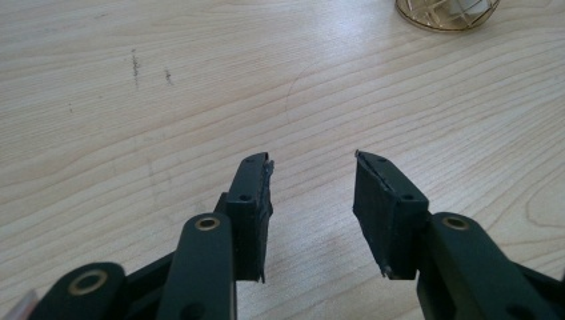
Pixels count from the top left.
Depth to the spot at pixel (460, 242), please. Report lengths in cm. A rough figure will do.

6 centimeters

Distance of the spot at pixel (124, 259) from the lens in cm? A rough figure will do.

13 centimeters

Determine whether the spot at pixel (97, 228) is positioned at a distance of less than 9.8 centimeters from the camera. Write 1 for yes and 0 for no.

0

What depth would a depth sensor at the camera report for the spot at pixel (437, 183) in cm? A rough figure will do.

15 centimeters

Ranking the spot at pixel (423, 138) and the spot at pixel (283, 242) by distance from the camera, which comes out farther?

the spot at pixel (423, 138)

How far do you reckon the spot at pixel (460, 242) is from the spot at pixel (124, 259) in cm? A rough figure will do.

14 centimeters

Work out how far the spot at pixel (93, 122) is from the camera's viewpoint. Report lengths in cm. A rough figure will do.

18 centimeters

